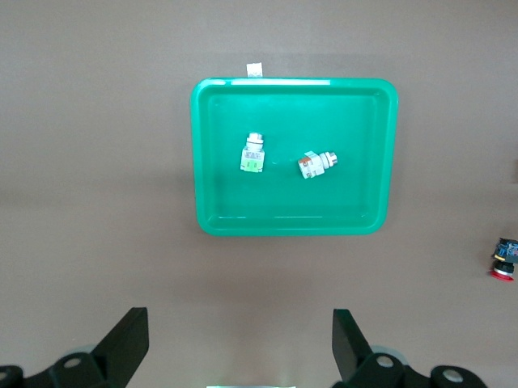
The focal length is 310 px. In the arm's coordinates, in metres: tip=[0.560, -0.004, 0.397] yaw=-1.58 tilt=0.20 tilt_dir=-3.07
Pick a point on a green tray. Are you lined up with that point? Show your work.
Green tray: at (344, 116)
Spot straight below the gripper: (251, 171)
Gap right in the picture ~ 0.159 m
Gap up in the picture ~ 0.083 m
Picture right, in the arm's axes = (cos(yaw), sin(yaw)) = (cos(-1.58), sin(-1.58)) = (-0.009, -1.000)
Picture up, in the arm's axes = (-sin(yaw), cos(yaw)) = (1.000, -0.009)
Move = gap right * picture right + gap up * picture up = 0.159 * (-0.009, -1.000) + 0.083 * (1.000, -0.009) = (0.082, -0.160) m
New position = tip + move = (0.560, -0.004) + (0.082, -0.160) = (0.642, -0.164) m
Distance to move = sqrt(0.082**2 + (-0.160)**2) = 0.180 m
Lined up (within 0.02 m)? 0.180 >= 0.02, so no
